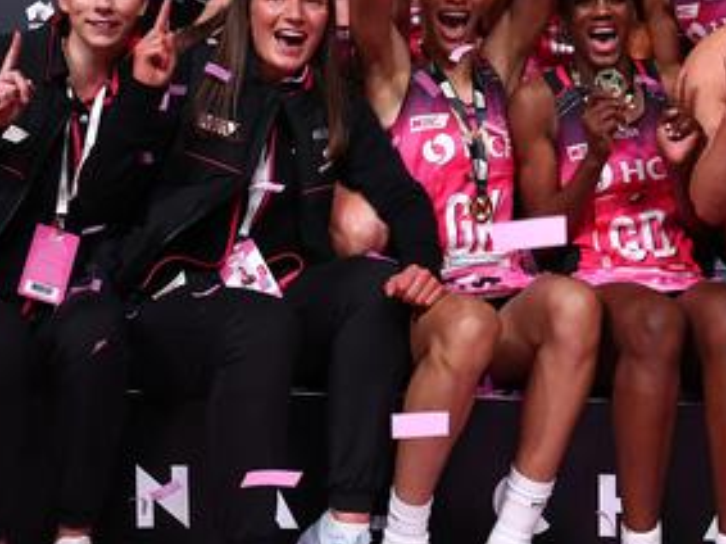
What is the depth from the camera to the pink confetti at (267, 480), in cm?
267.0
